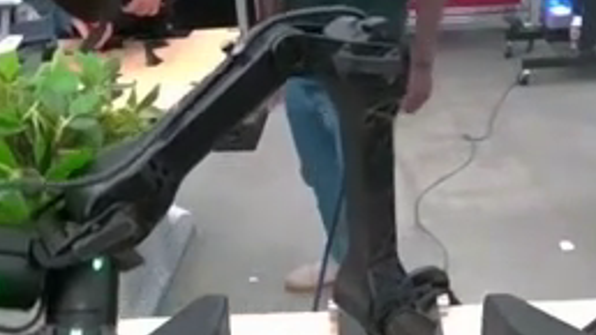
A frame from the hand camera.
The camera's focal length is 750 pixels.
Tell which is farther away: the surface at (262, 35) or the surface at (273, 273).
The surface at (273, 273).
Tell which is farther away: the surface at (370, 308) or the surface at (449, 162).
The surface at (449, 162).
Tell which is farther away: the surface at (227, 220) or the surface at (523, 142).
The surface at (523, 142).
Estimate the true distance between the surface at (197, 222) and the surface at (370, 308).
2.59 meters.
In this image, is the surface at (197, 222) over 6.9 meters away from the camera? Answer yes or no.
No.
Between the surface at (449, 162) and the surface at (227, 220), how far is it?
1.14 meters.
